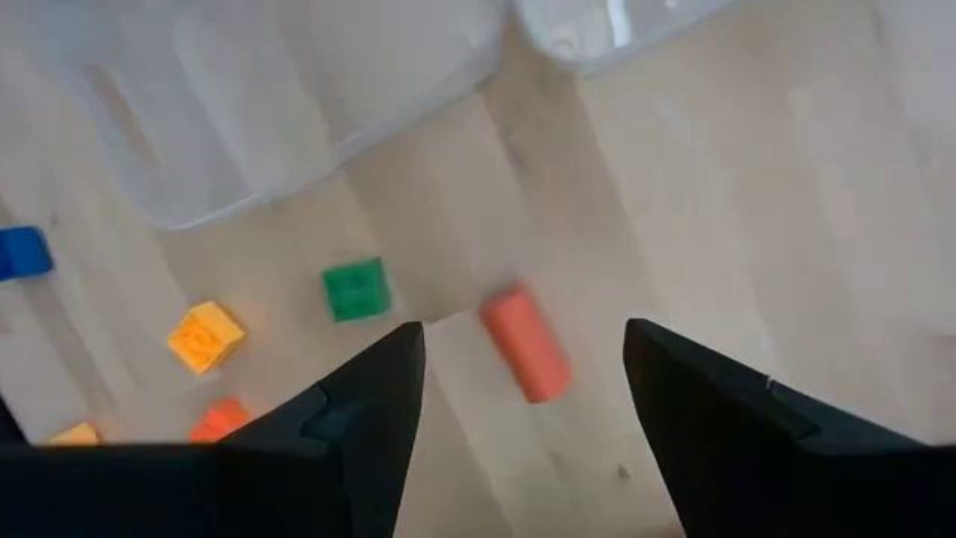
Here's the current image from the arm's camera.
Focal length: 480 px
Prompt: If the image were flipped only top to bottom, which side of the green block at [356, 286] would the yellow block at [206, 335] be on, right or left?
Response: left

Prompt: Trimming the picture from its right side, which would disappear sooner: the yellow block at [206, 335] or the green block at [356, 286]?
Response: the green block

